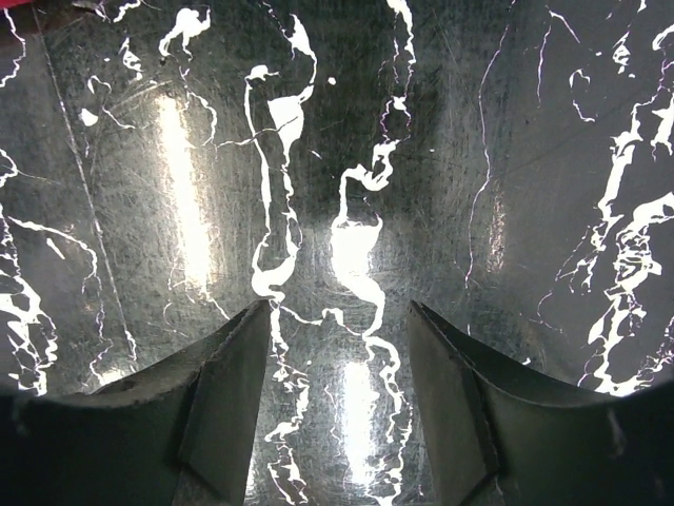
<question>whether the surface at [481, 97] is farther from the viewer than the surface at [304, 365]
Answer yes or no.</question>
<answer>no</answer>
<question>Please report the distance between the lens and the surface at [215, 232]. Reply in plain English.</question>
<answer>Relative to the camera, the surface at [215, 232] sits at a depth of 0.187 meters.</answer>
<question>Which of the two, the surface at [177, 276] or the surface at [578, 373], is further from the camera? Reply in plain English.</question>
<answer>Checking the surface at [177, 276] against the surface at [578, 373], the farther from the camera turns out to be the surface at [578, 373].</answer>
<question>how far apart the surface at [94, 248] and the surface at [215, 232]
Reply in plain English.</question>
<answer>The surface at [94, 248] and the surface at [215, 232] are 0.057 meters apart.</answer>
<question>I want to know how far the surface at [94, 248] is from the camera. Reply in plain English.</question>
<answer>Seen from the camera, the surface at [94, 248] lies at a depth of 0.189 meters.</answer>
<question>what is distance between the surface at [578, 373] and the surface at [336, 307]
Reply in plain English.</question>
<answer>The surface at [578, 373] and the surface at [336, 307] sit about 0.145 meters from each other.</answer>
